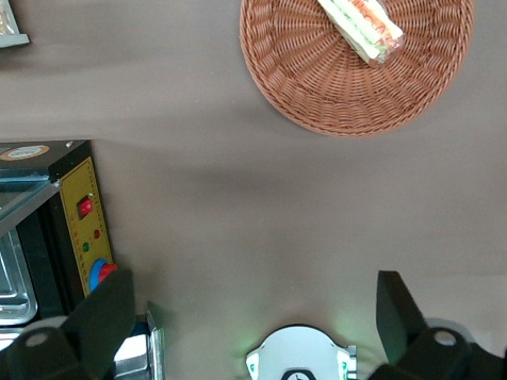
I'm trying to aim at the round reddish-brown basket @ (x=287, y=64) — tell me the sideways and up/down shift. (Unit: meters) Right 0.011 m / up 0.094 m
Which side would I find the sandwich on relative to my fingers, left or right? Right
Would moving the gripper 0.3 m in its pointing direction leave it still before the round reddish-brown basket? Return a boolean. True
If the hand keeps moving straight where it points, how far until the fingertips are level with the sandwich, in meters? About 0.333 m
